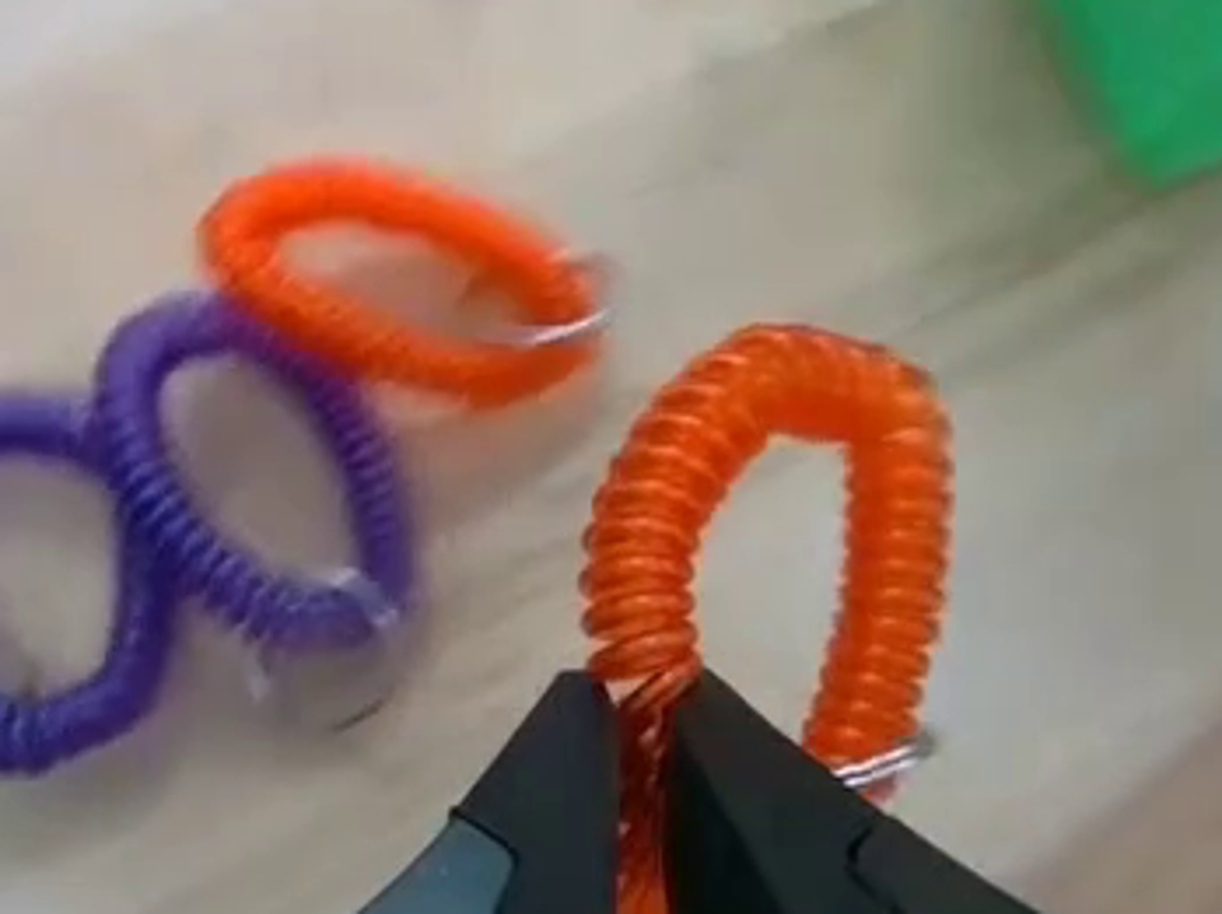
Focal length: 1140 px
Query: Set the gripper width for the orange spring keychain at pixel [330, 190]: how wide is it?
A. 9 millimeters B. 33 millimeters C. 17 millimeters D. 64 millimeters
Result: B
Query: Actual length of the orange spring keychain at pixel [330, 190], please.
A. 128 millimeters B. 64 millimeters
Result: B
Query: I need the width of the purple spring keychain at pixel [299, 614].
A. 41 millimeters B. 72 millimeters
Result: A
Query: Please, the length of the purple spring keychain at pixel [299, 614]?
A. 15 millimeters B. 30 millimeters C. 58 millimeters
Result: C
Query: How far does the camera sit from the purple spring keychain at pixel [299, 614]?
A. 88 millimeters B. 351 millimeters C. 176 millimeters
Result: C
